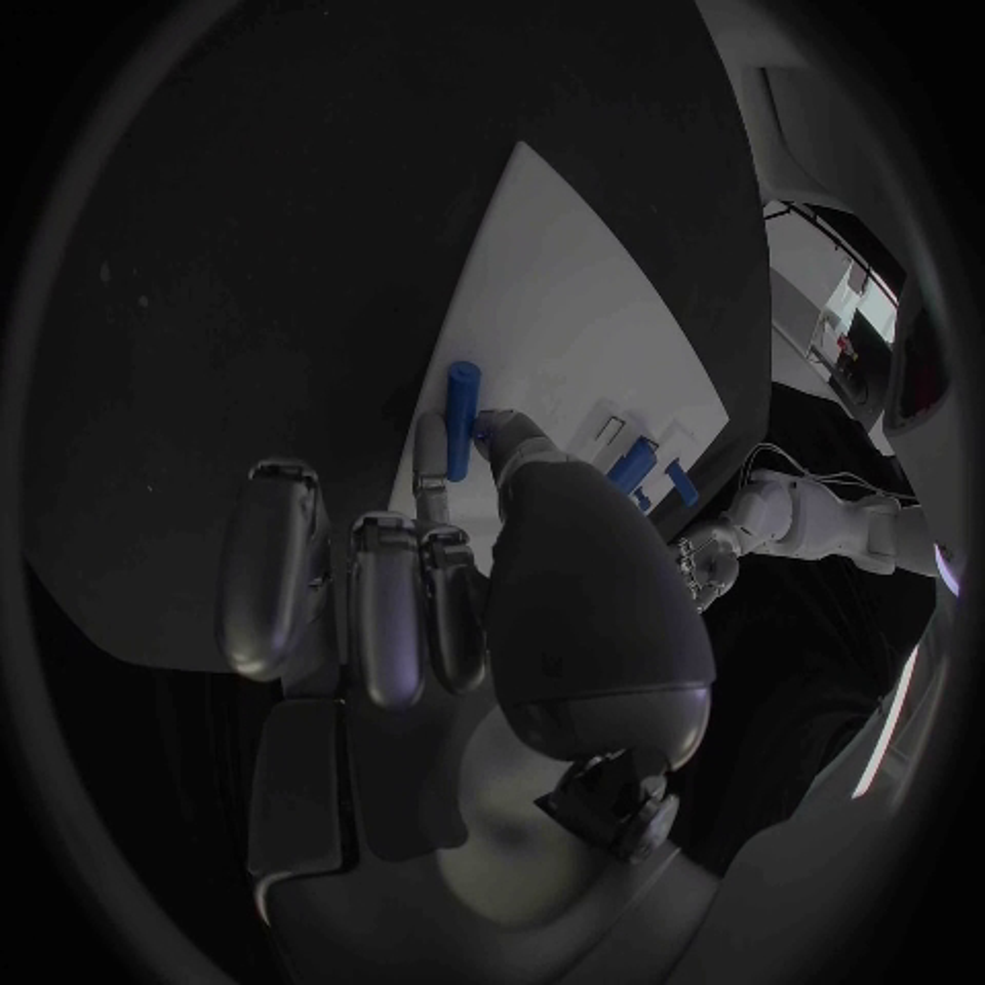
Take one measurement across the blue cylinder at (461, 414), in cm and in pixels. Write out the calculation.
True span ≈ 5.8 cm
Edge pixels: (456, 481), (465, 363)
Span in the image = √((465 - 456)² + (481 - 363)²) = 118 px
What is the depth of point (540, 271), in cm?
10.4
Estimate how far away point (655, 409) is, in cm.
20.1
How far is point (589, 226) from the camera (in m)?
0.10
